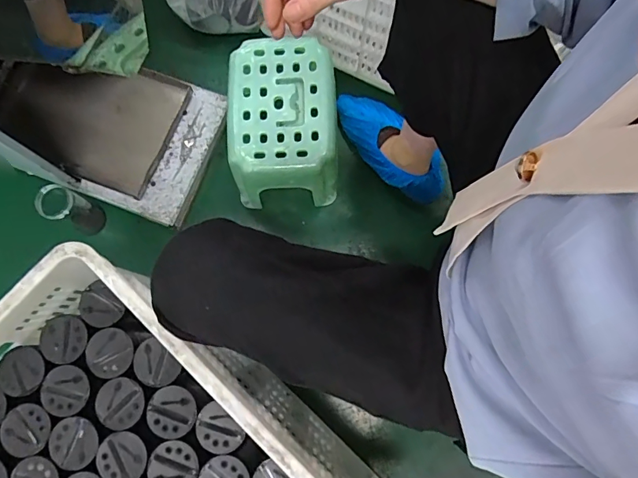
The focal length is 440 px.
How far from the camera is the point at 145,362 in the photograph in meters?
0.548

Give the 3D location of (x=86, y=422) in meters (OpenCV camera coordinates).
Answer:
(-0.285, 0.226, 0.536)

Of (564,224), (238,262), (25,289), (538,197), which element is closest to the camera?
(564,224)

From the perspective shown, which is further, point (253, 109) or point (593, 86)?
point (253, 109)

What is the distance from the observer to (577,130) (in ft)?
0.953

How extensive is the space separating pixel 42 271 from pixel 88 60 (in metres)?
0.481

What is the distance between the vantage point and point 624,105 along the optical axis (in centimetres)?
25.4

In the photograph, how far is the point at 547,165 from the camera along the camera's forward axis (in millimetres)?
296

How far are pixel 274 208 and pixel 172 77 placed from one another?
13.24 inches

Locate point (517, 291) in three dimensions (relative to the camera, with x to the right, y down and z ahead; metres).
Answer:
(0.128, 0.034, 0.291)

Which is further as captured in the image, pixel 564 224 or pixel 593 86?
pixel 593 86

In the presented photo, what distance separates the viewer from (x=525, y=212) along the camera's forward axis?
29.6 cm

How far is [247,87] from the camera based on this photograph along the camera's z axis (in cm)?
76.1

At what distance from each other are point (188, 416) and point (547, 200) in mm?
466

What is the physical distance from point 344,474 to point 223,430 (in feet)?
0.697

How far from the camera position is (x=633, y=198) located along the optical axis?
215 mm

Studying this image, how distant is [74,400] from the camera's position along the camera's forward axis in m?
0.538

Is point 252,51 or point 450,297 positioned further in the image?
point 252,51

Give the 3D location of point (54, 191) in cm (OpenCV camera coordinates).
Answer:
(-45.9, -8.2, 75.3)

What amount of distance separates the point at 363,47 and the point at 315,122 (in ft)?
0.686

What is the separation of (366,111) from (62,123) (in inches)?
22.64

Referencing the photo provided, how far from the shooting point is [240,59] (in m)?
0.760

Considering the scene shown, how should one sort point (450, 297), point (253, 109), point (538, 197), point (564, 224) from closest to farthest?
point (564, 224)
point (538, 197)
point (450, 297)
point (253, 109)
